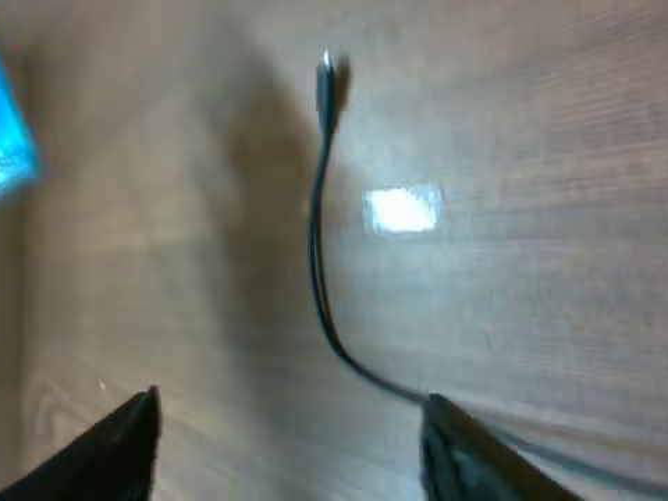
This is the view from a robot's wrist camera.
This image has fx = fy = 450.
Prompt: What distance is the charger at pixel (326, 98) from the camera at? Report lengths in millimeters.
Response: 255

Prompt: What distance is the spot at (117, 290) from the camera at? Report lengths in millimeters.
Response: 457

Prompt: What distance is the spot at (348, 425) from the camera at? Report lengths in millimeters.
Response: 242

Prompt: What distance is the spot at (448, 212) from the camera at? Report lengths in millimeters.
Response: 208

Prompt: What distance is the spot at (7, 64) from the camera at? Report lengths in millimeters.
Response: 749

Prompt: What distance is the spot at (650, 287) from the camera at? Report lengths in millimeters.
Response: 159

